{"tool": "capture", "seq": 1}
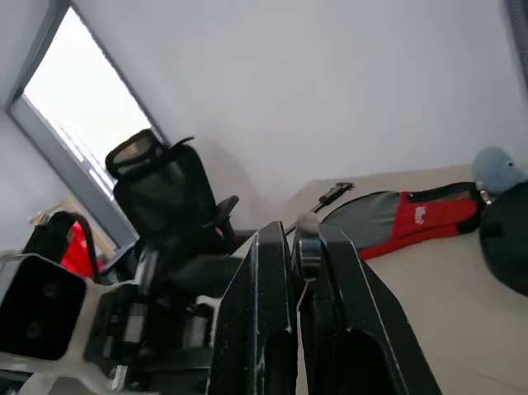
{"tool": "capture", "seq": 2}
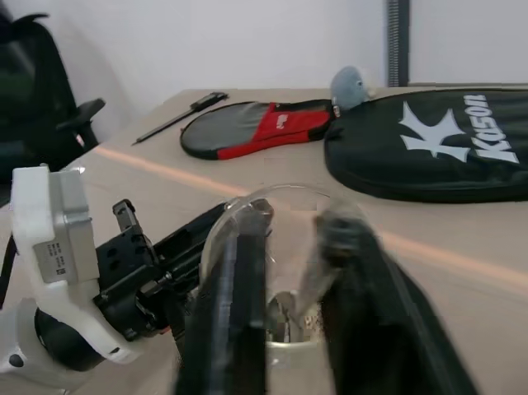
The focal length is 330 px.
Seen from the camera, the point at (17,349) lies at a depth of 17 centimetres.
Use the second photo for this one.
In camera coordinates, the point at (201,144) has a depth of 54 centimetres.
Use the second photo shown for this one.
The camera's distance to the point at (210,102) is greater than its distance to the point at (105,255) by 54 centimetres.
